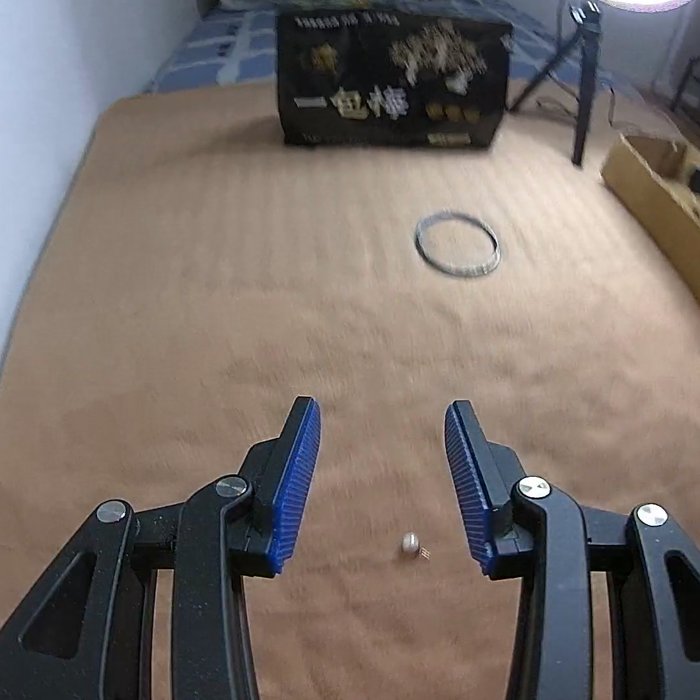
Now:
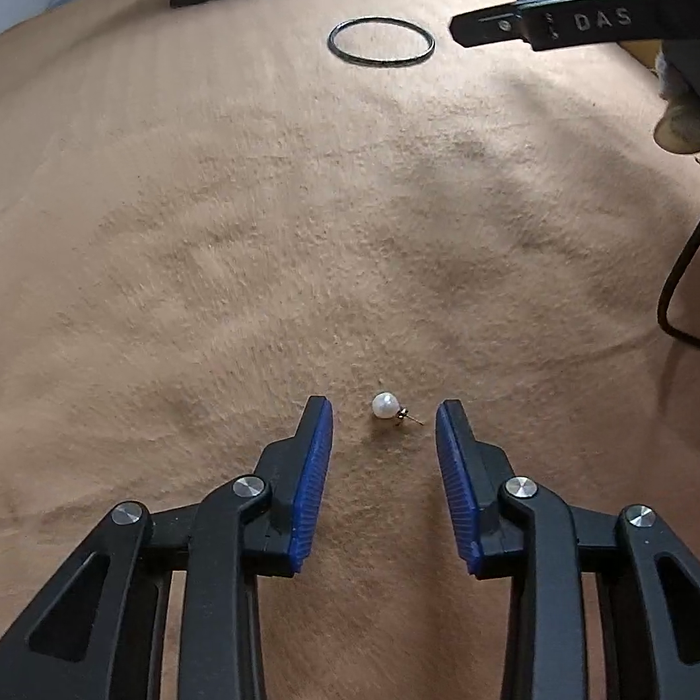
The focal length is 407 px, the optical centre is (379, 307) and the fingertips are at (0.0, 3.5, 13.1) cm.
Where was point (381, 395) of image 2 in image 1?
[408, 535]
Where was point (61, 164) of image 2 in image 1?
[183, 296]
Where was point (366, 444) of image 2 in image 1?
[393, 563]
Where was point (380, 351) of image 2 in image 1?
[414, 507]
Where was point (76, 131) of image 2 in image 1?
[198, 264]
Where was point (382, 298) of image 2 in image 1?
[422, 472]
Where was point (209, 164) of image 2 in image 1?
[315, 344]
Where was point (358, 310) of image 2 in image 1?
[404, 479]
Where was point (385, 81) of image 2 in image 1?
[454, 292]
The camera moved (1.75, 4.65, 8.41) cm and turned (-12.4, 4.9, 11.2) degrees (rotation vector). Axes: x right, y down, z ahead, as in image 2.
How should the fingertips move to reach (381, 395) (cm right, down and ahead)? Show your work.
Match in image 1: (408, 535)
Lens distortion: too large to triangulate
Depth by eye ~ 13.4 cm
Right of the camera = (x - centre x) * depth / focal length = (381 - 379) * 13.4 / 407 = 0.1 cm
Down from the camera = (y - centre y) * depth / focal length = (395 - 307) * 13.4 / 407 = 2.9 cm
Offset = (right, down, depth) - fingertips = (0.1, 2.9, 13.4) - (0.0, 3.5, 13.1) = (0.1, -0.6, 0.3) cm
Between the fingers? yes
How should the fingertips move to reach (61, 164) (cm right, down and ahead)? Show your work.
Match in image 1: (183, 296)
Lens distortion: too large to triangulate
Depth by eye ~ 17.3 cm
Right of the camera ~ -18.7 cm
Down from the camera ~ -8.3 cm
Offset = (right, down, depth) - fingertips = (-18.7, -8.3, 17.3) - (0.0, 3.5, 13.1) = (-18.7, -11.8, 4.2) cm
Between the fingers? no
